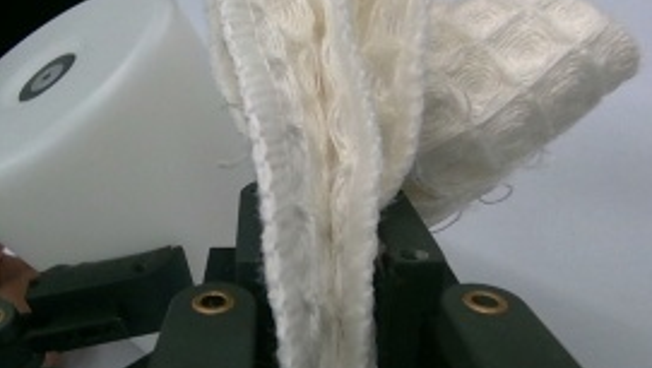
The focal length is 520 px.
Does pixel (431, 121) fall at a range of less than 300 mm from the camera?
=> Yes
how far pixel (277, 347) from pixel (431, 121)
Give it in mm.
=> 52 mm
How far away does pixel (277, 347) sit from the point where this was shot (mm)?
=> 72 mm
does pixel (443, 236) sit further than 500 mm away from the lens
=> No
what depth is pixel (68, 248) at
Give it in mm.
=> 137 mm
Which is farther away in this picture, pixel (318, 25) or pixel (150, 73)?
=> Pixel (150, 73)
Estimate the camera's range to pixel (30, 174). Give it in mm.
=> 121 mm
